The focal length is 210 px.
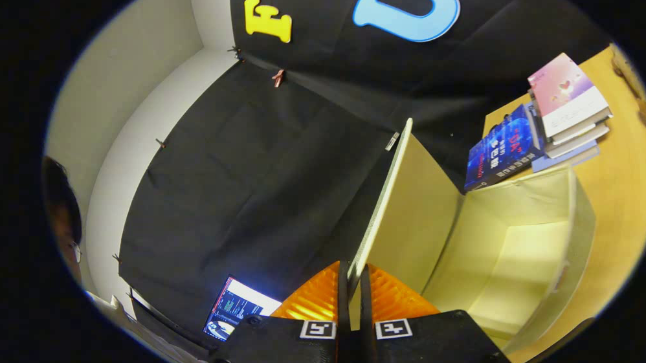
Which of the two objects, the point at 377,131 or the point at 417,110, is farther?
the point at 377,131

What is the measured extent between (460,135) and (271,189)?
0.937 metres

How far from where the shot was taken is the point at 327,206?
958 mm

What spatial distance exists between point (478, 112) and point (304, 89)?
2.959 ft

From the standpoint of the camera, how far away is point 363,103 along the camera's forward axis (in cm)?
97.6

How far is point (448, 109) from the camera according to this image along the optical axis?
74.3 centimetres

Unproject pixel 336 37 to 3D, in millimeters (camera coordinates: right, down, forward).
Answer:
(25, -663, 671)

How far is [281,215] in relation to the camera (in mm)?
948

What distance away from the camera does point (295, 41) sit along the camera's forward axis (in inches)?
30.97

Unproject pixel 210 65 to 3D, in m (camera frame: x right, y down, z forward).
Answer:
(-0.862, -0.939, 1.155)

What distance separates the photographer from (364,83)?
0.871 m

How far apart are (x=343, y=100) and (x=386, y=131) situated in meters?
0.288

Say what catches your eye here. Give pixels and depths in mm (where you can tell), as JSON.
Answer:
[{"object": "blue book", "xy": [502, 149], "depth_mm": 371}, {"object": "storage box", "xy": [518, 259], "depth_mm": 232}, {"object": "wooden table", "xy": [621, 195]}, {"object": "lit screen", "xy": [237, 308], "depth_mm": 701}]

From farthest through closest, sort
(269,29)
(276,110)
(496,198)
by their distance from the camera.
1. (276,110)
2. (269,29)
3. (496,198)

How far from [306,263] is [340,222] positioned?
267mm

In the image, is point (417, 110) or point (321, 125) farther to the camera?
point (321, 125)

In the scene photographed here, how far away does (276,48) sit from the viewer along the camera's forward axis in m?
0.894

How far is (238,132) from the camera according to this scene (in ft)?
3.398
